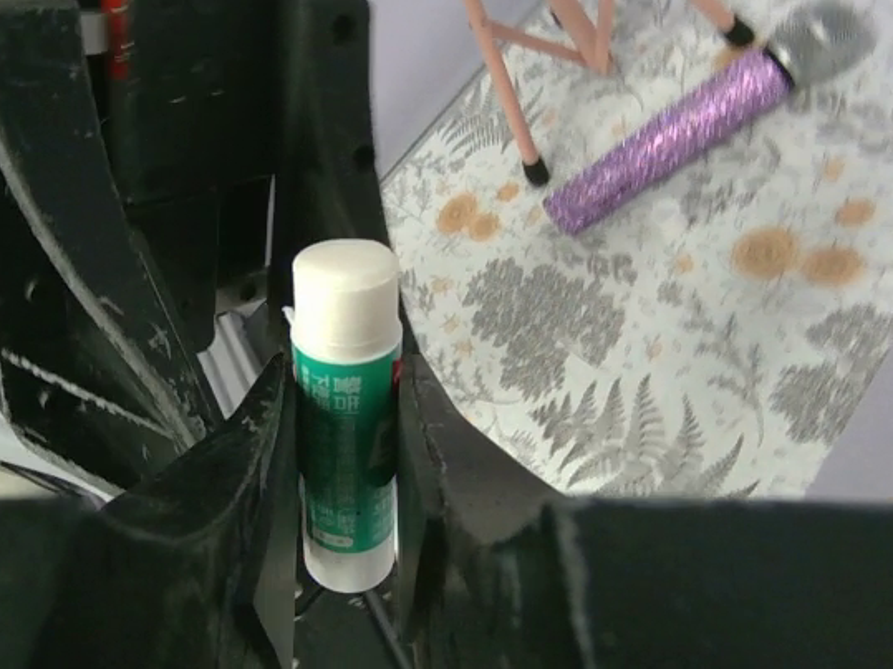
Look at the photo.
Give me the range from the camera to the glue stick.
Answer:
11 cm.
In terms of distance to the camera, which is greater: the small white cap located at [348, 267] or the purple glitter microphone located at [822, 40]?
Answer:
The purple glitter microphone.
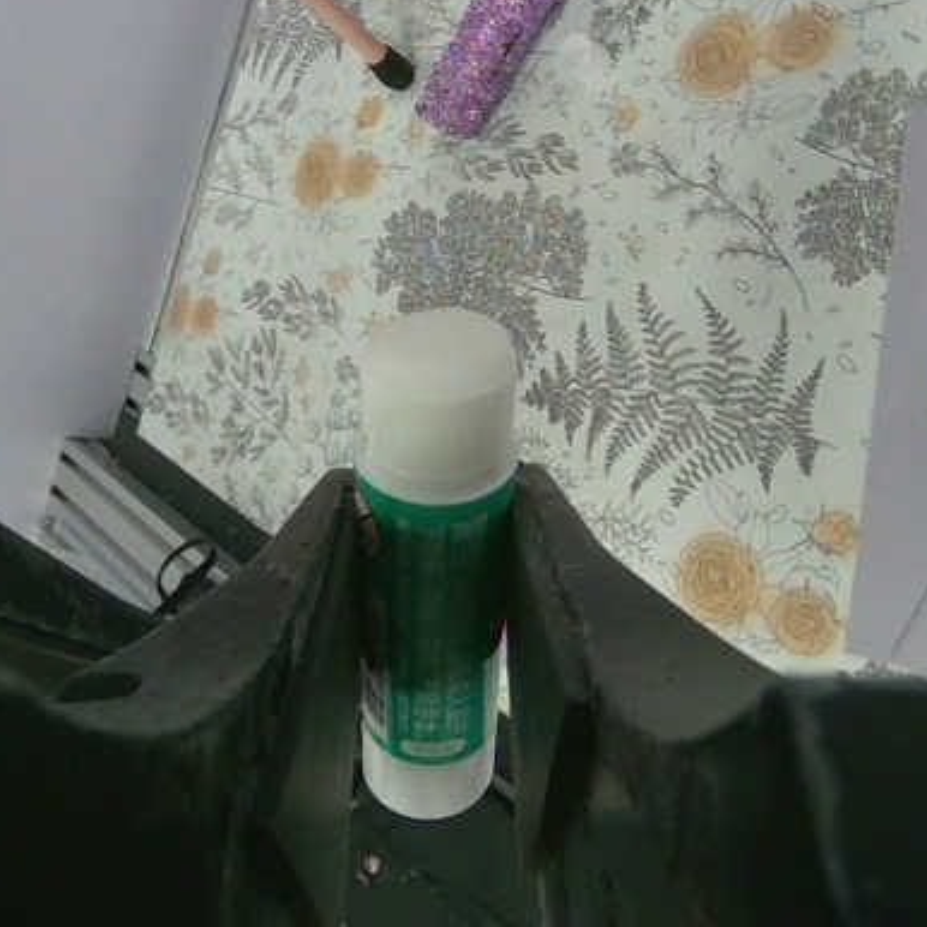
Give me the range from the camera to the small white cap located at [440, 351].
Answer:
11 cm.
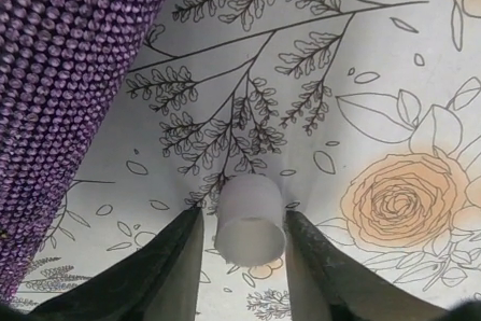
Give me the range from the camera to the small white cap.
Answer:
13 cm.
